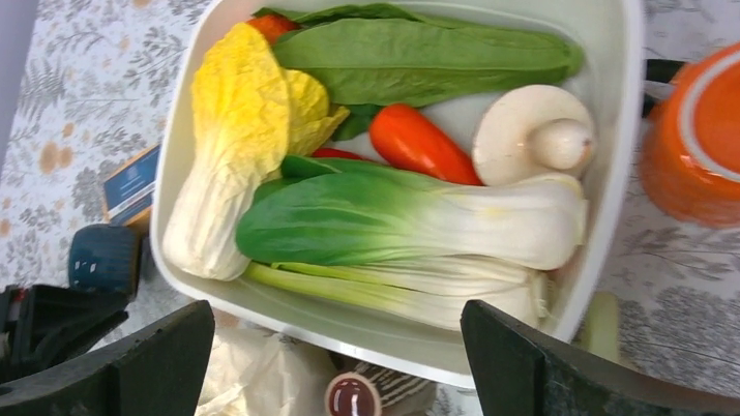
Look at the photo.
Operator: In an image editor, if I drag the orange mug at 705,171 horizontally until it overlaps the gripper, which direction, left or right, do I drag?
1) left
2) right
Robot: 1
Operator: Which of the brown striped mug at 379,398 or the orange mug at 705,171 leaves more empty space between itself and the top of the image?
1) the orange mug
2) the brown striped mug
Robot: 2
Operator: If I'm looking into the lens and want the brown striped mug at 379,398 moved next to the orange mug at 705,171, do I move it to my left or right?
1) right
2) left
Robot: 2
